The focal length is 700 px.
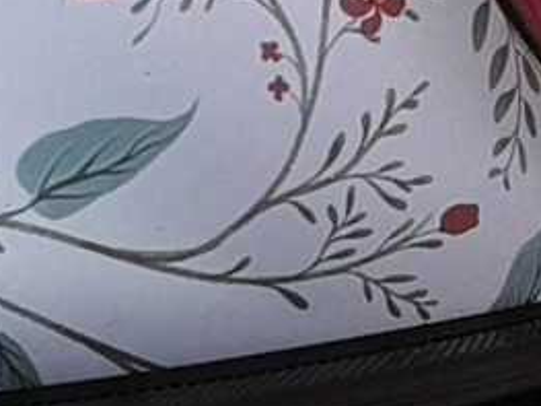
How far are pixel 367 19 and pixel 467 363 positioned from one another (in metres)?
0.066

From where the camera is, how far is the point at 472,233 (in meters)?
0.143

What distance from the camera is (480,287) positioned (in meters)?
0.146

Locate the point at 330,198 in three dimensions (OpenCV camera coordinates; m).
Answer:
(0.011, -0.001, 0.132)

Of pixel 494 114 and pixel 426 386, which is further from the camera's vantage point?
pixel 494 114

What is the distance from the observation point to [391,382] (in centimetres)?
11.5

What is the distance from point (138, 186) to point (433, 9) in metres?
0.067

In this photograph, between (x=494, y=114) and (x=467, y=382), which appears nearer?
(x=467, y=382)

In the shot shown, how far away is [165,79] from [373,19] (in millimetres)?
41

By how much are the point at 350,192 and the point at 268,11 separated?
0.037 meters

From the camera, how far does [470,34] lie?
137mm

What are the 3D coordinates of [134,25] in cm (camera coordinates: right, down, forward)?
(-2.3, -3.1, 11.6)

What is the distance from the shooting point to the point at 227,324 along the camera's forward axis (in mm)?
129

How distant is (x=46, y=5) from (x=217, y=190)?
0.044m

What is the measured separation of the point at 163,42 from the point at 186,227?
1.29 inches

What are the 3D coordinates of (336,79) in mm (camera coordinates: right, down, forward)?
(12, -23, 129)

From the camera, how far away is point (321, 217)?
13.2 centimetres

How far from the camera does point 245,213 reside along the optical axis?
0.127 meters

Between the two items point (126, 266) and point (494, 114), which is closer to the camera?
point (126, 266)

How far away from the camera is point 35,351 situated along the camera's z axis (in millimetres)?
118

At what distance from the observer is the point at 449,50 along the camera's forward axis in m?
0.136
